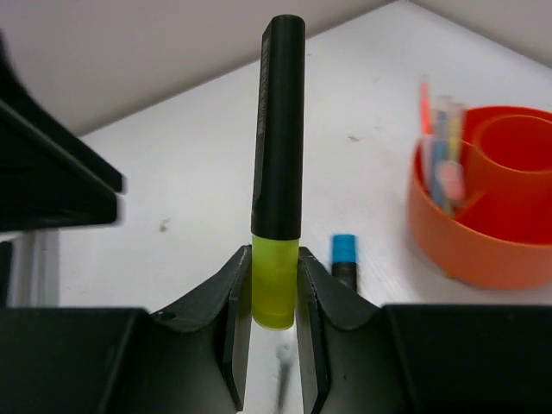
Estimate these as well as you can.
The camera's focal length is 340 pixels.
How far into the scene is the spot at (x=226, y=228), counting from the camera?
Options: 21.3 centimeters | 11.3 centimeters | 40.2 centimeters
40.2 centimeters
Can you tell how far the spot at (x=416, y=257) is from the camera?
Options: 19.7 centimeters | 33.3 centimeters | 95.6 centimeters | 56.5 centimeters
33.3 centimeters
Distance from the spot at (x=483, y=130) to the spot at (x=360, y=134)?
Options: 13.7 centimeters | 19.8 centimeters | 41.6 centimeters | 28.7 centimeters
19.8 centimeters
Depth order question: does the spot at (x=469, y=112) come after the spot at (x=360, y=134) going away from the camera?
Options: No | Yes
No
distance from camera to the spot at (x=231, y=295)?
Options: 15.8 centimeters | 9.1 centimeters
9.1 centimeters
